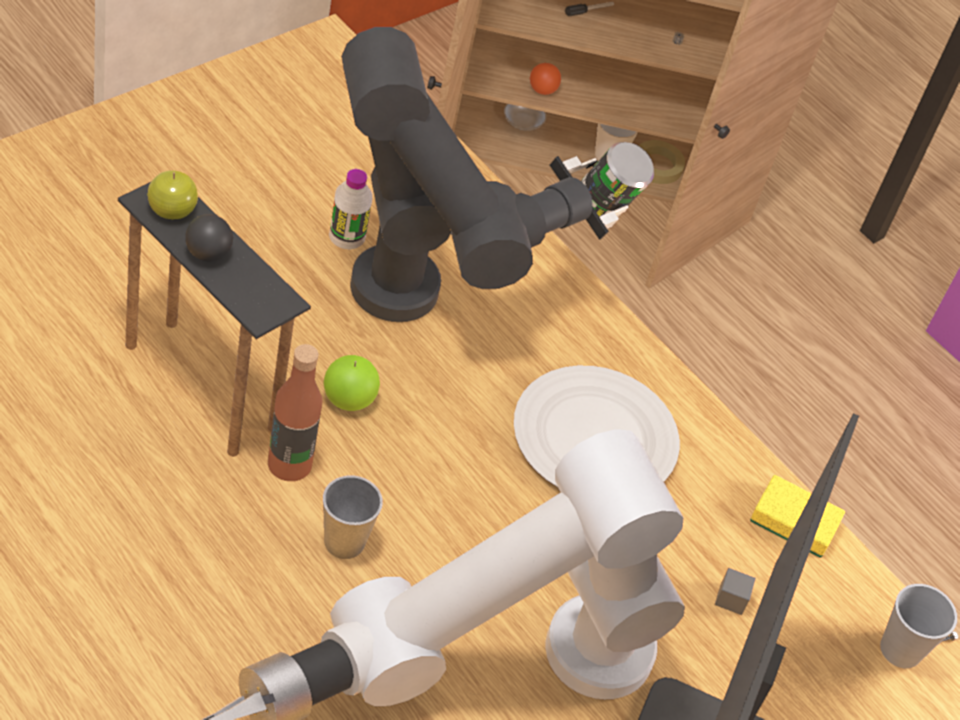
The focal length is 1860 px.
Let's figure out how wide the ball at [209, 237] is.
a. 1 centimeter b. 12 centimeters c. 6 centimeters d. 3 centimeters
c
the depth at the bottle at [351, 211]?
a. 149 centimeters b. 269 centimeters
b
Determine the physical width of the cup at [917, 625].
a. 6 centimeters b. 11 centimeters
b
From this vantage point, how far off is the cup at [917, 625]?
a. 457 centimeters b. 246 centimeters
b
